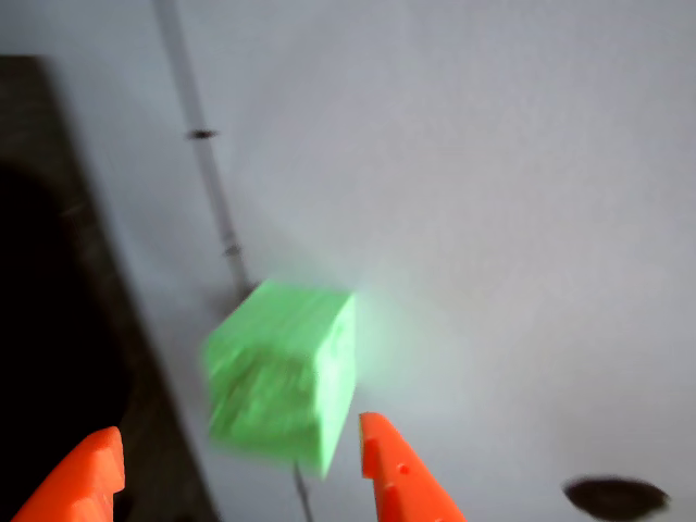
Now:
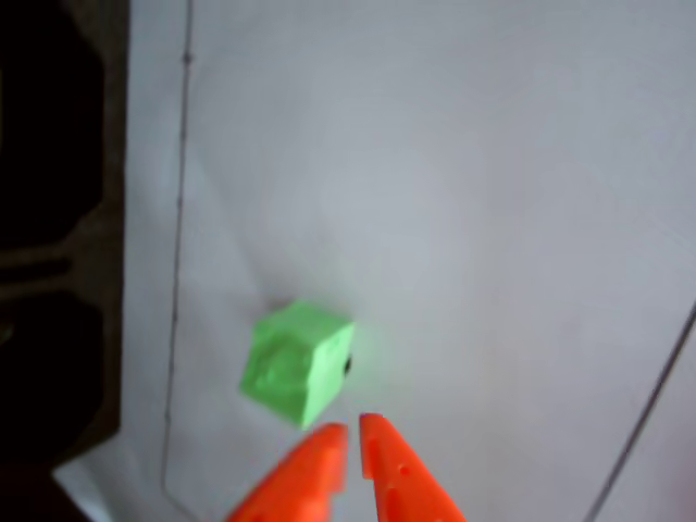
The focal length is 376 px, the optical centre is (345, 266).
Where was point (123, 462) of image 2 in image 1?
out of view
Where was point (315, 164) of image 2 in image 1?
[472, 189]
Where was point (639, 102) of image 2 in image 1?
out of view
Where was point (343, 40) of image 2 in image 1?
out of view
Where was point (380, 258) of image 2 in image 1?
[670, 304]
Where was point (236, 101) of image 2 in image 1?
[263, 141]
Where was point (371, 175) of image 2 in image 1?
[609, 165]
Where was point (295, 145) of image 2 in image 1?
[414, 171]
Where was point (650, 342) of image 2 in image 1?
out of view
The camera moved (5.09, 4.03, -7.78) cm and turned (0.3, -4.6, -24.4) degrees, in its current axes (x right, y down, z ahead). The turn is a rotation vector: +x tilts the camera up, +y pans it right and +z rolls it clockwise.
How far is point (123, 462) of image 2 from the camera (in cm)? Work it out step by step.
Same point in image 1: out of view, so can't triangulate
Depth by eye: about 26.8 cm
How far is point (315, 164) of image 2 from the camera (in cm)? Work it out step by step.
Same point in image 1: (472, 189)
Lens distortion: small
Without the rotation = (472, 189) rotated by (-0.3, 4.6, 24.4) degrees = (527, 256)
Disparity in x = 527 - 315 = 212 px
Pixels from centre = 527 - 345 = 182 px
Depth = (focal length * move right - pixels from centre * move ahead) / disparity = (376 * 5.09 - 182 * (-7.78)) / 212 = (1913.84 - (-1415.96)) / 212 = 3329.8 / 212 = 15.7 cm
